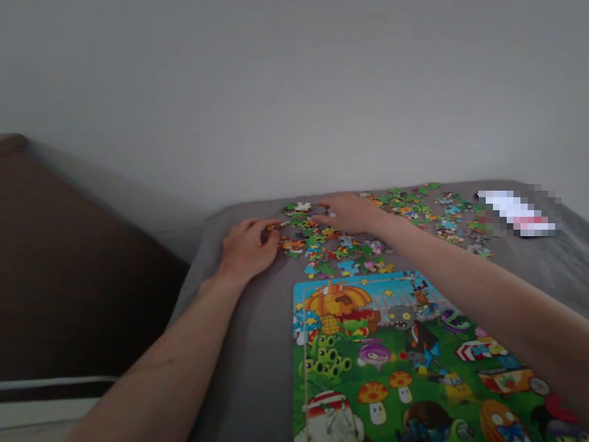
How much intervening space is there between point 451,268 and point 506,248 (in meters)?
0.200

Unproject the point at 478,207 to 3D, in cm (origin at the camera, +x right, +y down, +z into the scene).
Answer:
(36.4, -3.6, 39.4)

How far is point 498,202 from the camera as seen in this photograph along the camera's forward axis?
1.195ft

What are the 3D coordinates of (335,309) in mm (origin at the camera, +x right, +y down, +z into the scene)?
(53, 151, 289)

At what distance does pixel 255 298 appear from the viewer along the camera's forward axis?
12.68 inches

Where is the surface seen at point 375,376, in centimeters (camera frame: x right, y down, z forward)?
(8.2, 21.3, 22.0)

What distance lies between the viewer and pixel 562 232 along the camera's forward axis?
0.303 m

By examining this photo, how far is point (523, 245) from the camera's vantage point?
30.3cm

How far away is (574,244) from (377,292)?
0.349 m

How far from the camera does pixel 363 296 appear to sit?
295 mm

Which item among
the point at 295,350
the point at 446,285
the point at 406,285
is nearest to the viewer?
the point at 446,285

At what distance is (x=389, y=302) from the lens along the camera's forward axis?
0.918 feet

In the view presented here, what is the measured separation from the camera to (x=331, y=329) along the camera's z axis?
0.269 metres

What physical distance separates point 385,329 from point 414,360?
0.048 metres

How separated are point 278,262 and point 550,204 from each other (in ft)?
1.875

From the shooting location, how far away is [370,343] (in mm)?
246

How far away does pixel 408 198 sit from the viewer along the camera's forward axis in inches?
17.30

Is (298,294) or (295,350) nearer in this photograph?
(295,350)

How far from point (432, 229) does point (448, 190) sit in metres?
0.155

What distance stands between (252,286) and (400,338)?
21.1cm

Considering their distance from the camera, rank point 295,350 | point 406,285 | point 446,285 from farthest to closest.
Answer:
point 406,285 > point 295,350 > point 446,285
